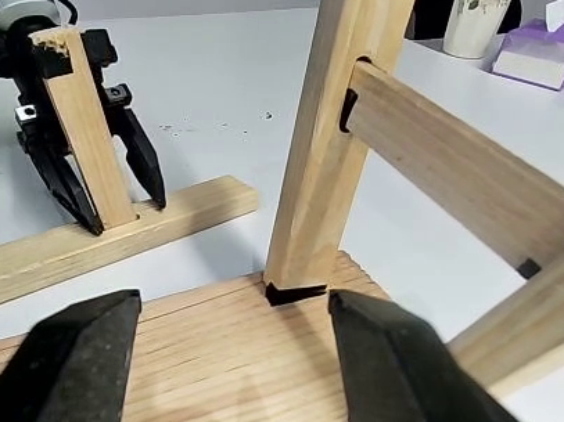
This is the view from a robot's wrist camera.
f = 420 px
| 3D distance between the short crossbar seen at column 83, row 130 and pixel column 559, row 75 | 60.5cm. |
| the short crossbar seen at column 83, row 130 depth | 25.4cm. |
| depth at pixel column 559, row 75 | 60.6cm. |
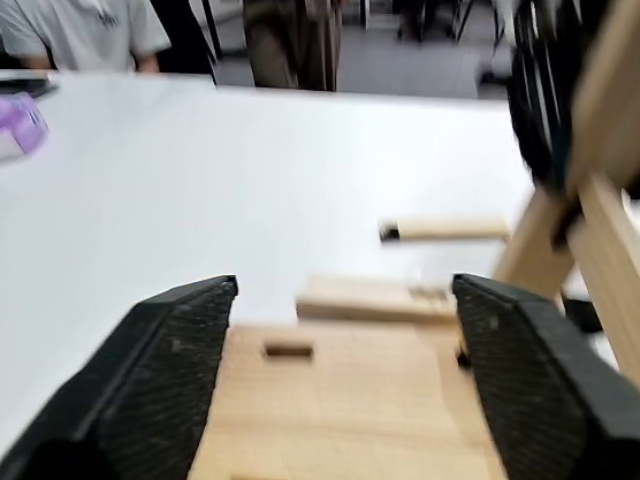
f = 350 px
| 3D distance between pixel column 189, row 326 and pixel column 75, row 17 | 126.8cm. |
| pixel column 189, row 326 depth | 7.5cm. |
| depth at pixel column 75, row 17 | 99.0cm. |
